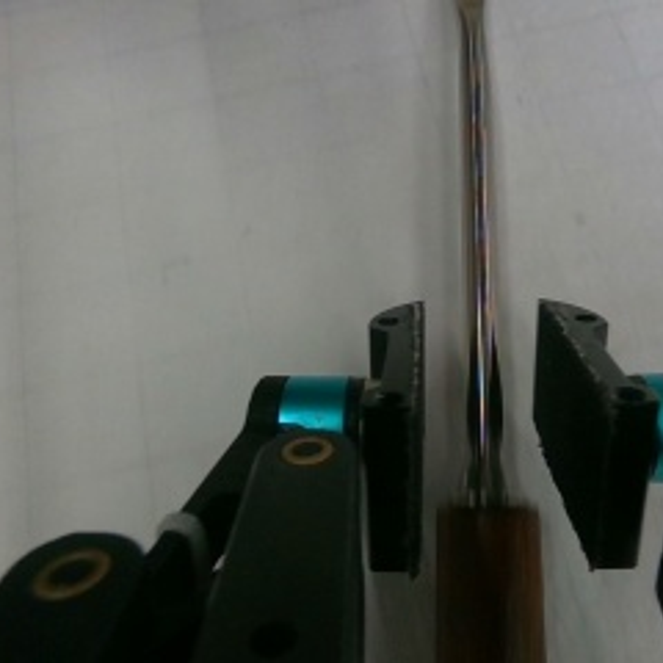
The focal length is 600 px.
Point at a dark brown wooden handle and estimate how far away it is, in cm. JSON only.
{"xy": [490, 631], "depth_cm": 8.7}
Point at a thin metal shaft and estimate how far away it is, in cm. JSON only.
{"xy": [482, 482], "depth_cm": 10.6}
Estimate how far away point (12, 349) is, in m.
0.12
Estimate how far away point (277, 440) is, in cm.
6.5
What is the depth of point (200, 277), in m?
0.12
